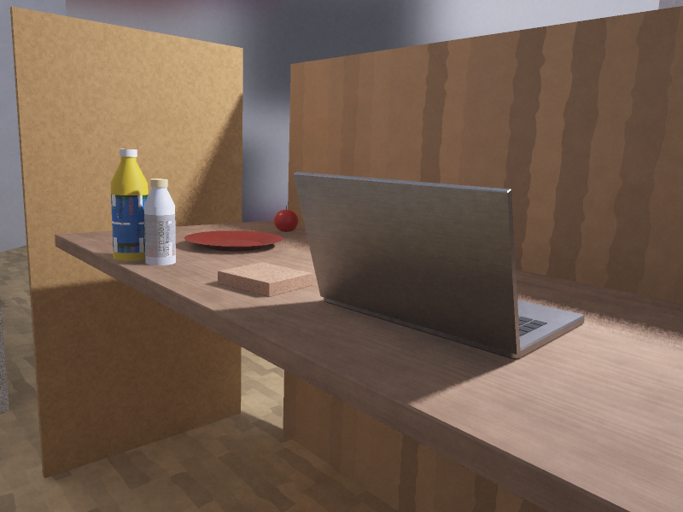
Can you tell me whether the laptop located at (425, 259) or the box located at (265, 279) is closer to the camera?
laptop
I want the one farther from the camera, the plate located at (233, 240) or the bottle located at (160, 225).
plate
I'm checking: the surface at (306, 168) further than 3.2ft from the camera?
Yes
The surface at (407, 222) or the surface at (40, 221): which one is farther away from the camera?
surface at (40, 221)
